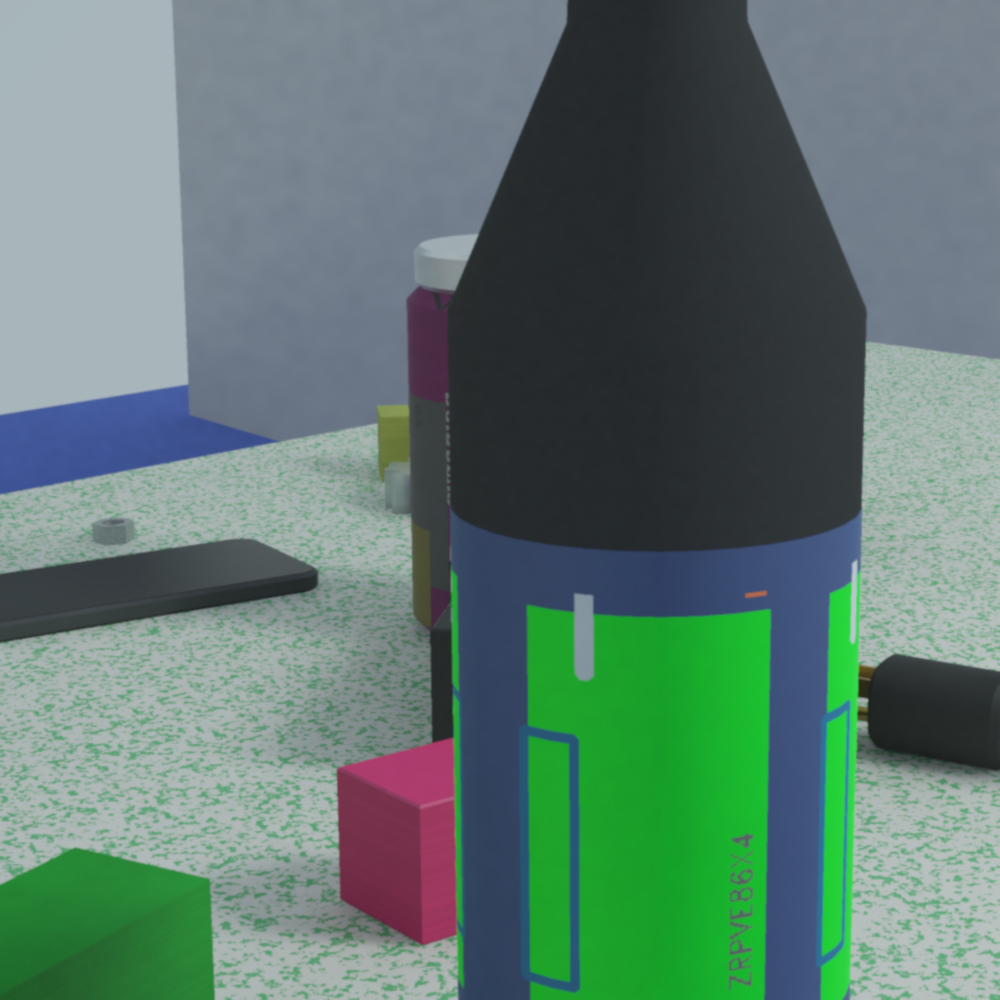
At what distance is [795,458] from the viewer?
15.46 inches

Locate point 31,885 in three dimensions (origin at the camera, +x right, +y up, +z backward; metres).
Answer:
(-0.106, -0.087, -0.520)

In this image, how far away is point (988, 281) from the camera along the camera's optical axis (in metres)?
3.741

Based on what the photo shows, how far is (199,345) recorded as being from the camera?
588.1 cm

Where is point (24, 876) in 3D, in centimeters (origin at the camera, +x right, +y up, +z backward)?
(-10.9, -8.6, -52.5)

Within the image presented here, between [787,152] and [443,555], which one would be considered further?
[443,555]

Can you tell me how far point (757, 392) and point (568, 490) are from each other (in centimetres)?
3.6

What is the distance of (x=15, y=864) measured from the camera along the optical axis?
652mm

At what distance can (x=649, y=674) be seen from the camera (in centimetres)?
39.4

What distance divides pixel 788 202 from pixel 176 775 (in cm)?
38.7

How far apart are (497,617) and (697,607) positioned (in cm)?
3.7

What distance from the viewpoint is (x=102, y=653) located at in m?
0.852

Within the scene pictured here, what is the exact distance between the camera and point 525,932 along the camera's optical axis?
415 mm

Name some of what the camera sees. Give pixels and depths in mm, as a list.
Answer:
- plug (933,709): 717 mm

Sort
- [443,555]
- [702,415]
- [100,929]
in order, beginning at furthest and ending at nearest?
[443,555], [100,929], [702,415]

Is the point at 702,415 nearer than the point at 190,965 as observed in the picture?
Yes

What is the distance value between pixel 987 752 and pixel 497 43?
13.509 ft

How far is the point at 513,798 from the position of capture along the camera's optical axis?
0.411 metres
